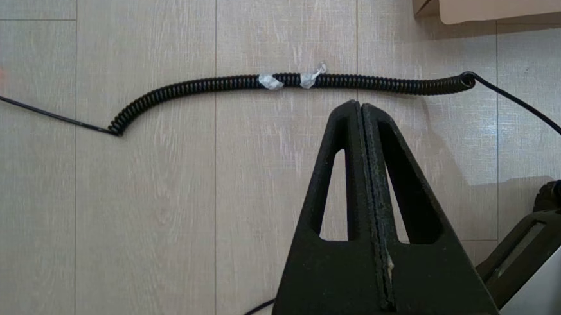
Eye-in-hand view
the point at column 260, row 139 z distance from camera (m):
0.60
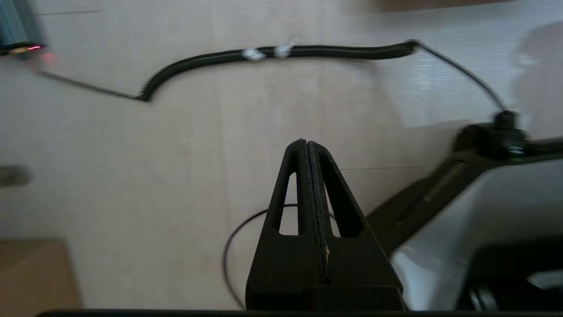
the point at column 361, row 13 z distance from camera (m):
0.50
